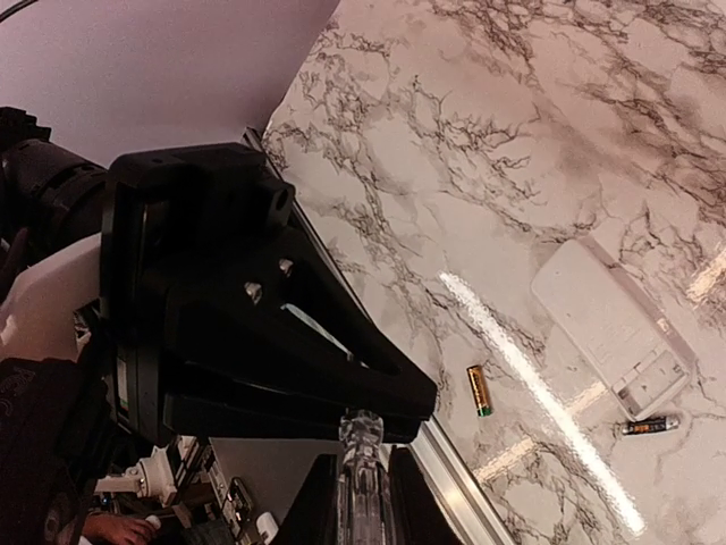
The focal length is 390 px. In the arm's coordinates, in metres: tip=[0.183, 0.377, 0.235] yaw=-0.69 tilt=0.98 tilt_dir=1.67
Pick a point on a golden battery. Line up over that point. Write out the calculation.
Golden battery: at (474, 371)
Going straight down, the gripper lands at: (582, 371)
Offset right in the picture: about -0.090 m
Offset up in the picture: about -0.001 m
Picture right, in the arm's axes = (cos(yaw), sin(yaw)) = (cos(-0.69), sin(-0.69)) = (0.771, -0.637)
Picture up, in the arm's axes = (-sin(yaw), cos(yaw)) = (0.637, 0.771)
Move = offset right * picture right + offset up * picture up = -0.090 * (0.771, -0.637) + (-0.001) * (0.637, 0.771) = (-0.070, 0.057) m
New position = tip + move = (0.183, 0.377) + (-0.070, 0.057) = (0.113, 0.434) m
Distance to move = sqrt((-0.070)^2 + 0.057^2) = 0.090 m
Already lined up (within 0.02 m)? 0.090 >= 0.02, so no
